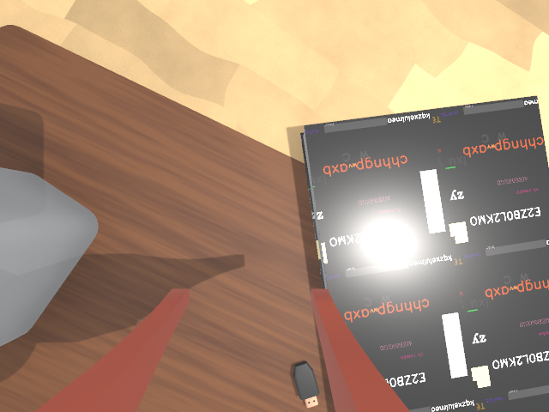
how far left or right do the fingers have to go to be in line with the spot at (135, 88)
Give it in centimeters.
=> Left 8.3 cm.
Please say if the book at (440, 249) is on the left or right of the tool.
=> Right.
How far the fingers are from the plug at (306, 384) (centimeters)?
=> 10.6 cm.
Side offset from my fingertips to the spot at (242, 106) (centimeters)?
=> Left 1.1 cm.
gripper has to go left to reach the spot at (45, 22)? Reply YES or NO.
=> YES.
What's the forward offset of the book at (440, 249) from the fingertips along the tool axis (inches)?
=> 2.3 in.
